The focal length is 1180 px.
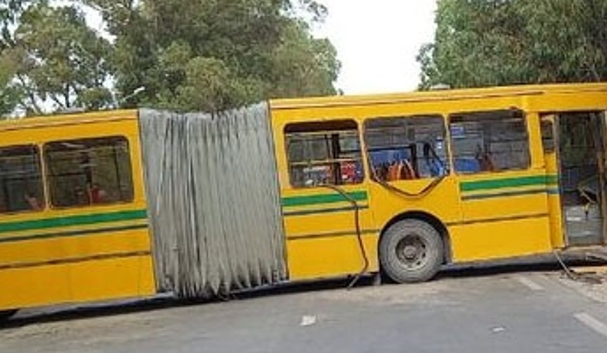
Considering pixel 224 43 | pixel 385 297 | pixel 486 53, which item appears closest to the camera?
pixel 385 297

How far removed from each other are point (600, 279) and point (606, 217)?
5.74 ft

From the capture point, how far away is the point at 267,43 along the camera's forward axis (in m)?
46.5

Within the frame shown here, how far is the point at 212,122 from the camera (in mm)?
17691

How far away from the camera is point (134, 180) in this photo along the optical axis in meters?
17.2

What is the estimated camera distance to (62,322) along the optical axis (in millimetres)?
17352

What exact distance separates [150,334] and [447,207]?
17.7 feet

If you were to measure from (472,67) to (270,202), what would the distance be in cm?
1264

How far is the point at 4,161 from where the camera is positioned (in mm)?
17132

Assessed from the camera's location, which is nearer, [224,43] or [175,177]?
[175,177]

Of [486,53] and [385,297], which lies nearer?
[385,297]

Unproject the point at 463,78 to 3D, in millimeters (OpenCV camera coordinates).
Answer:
(4342, -2665, 31922)

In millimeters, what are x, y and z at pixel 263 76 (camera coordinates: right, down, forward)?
(-1502, -3843, 46330)

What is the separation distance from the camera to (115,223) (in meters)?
17.1

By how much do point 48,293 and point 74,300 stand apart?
38 cm

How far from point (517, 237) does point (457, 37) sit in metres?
14.5

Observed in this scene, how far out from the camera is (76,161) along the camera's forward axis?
17284mm

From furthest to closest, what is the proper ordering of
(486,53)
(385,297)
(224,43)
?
(224,43) > (486,53) > (385,297)

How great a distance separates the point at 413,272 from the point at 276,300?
7.18 ft

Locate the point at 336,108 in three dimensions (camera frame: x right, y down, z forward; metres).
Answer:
(0.49, -1.01, 17.63)

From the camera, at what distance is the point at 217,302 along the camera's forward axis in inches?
694

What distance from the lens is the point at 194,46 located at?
44.4 meters
